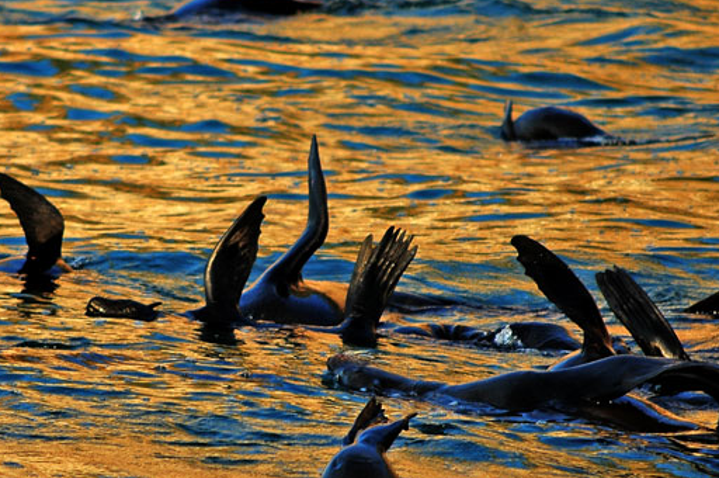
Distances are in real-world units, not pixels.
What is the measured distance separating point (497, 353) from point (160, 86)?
36.5 feet

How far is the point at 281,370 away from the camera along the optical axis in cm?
1183

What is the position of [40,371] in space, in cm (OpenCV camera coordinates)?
(-113, 47, 1130)

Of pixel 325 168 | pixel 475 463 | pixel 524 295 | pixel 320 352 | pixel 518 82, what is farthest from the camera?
pixel 518 82

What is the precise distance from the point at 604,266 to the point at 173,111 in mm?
7323

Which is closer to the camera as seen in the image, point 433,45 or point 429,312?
point 429,312

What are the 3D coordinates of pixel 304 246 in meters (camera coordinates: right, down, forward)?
(-0.24, 0.03, 13.61)

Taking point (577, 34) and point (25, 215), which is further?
point (577, 34)

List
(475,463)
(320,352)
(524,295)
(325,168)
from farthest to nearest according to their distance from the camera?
(325,168) > (524,295) > (320,352) > (475,463)

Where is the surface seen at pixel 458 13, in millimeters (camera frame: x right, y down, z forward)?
(867, -1977, 28248)

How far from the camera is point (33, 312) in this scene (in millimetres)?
13408

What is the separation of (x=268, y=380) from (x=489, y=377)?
0.93 m

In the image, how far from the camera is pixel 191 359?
1201 cm

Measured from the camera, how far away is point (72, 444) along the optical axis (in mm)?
9448

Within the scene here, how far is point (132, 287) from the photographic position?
601 inches

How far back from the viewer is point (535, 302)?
15.2 meters

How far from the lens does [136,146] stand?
69.4 feet

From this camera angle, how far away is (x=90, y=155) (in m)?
20.7

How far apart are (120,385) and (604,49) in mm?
15782

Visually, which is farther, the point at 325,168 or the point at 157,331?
the point at 325,168

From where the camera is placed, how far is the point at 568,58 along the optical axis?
26092 mm

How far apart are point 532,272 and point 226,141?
10.7 metres

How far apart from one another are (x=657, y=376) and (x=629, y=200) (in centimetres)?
898
